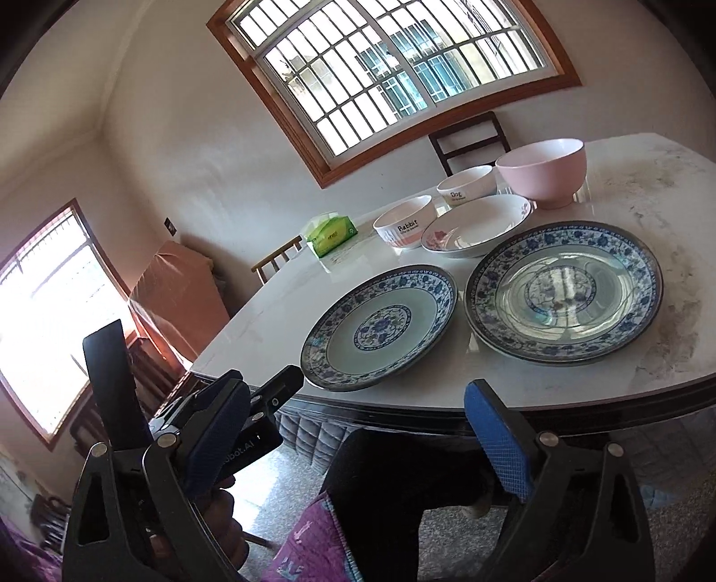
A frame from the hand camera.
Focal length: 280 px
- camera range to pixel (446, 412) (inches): 7.4
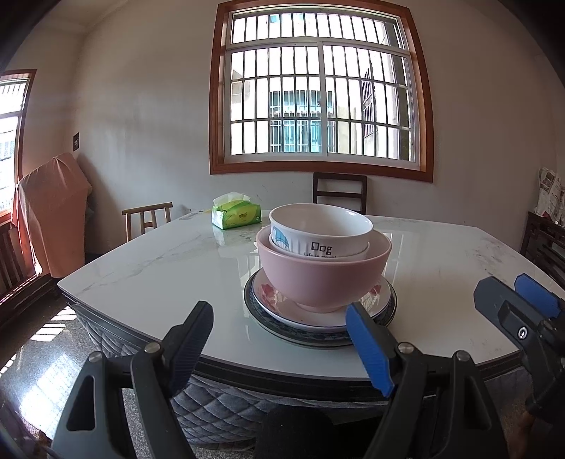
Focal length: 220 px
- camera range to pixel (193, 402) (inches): 12.0
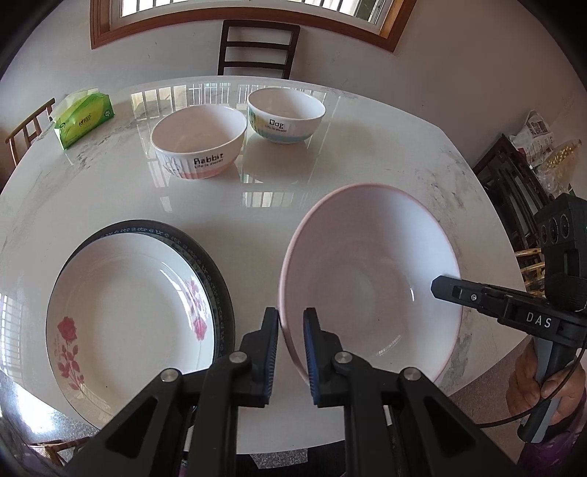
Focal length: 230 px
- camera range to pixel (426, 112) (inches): 43.0
